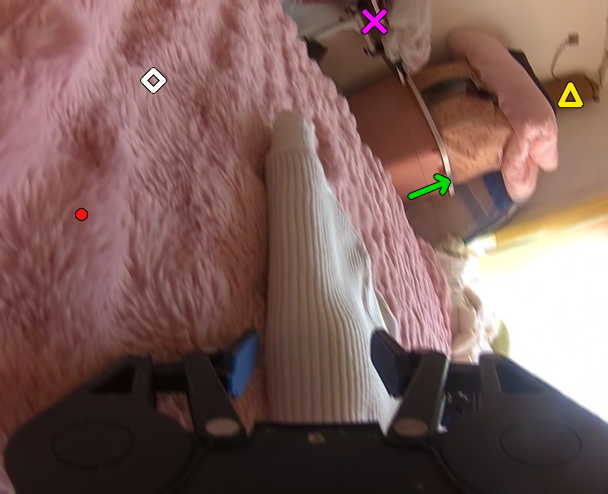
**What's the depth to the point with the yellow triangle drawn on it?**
135.5 centimetres

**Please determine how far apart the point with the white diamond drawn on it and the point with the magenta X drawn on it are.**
121.9 centimetres

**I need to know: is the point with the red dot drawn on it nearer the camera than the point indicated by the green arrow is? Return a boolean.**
true

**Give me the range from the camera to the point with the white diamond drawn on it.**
14.1 centimetres

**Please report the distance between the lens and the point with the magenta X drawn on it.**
100.1 centimetres

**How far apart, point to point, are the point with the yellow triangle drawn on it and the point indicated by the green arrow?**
127.7 centimetres

